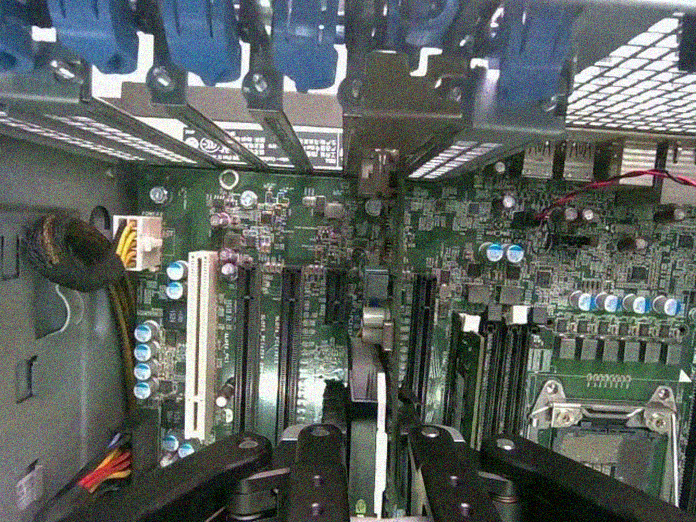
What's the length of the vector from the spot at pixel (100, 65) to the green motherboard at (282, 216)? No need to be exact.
5 inches
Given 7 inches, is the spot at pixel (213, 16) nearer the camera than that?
yes
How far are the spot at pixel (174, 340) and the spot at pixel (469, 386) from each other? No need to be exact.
5 inches
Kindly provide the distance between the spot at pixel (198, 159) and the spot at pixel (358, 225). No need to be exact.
3 inches
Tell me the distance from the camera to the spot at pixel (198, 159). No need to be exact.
7 inches
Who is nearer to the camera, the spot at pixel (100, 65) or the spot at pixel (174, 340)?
the spot at pixel (100, 65)
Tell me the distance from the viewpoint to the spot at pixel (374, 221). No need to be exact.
8 inches
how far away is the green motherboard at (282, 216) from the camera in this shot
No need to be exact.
8 inches
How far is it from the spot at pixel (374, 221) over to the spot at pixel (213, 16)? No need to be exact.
5 inches
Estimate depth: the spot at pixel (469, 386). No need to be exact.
8 inches
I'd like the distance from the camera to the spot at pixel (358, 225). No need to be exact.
8 inches
